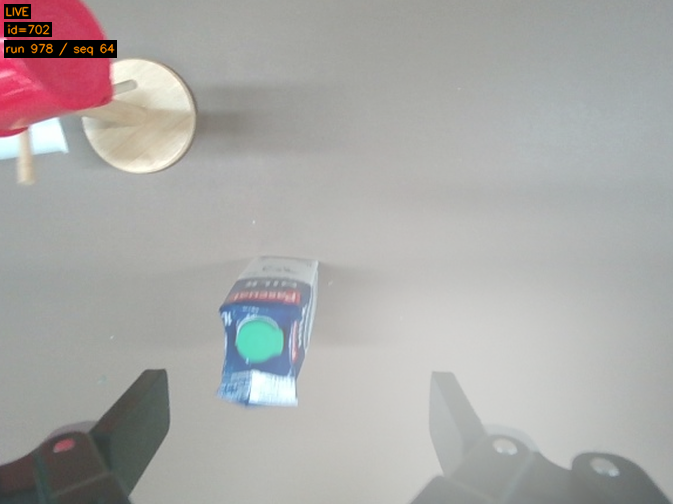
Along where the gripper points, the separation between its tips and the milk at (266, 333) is 178 mm.
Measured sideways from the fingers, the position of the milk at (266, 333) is 36 mm left.
